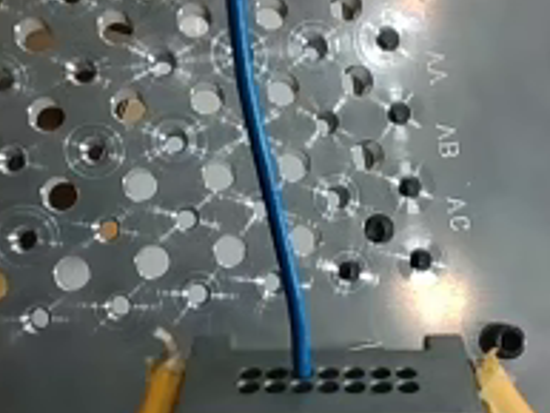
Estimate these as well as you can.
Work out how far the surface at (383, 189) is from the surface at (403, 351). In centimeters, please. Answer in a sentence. As the crow flies, the surface at (383, 189) to the surface at (403, 351) is 11.0 centimeters.
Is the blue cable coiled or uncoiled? Uncoiled
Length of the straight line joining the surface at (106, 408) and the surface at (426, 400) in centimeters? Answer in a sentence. The distance from the surface at (106, 408) to the surface at (426, 400) is 12.4 centimeters.
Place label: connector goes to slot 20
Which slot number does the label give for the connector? Slot 20
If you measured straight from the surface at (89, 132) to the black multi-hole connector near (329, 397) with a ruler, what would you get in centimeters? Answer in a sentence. From the surface at (89, 132) to the black multi-hole connector near (329, 397) it is 12.8 centimeters.
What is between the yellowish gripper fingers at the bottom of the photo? A dark grey connector block with rows of holes is between the fingers.
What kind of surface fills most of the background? It is a shiny grey metal surface with many round holes in it.
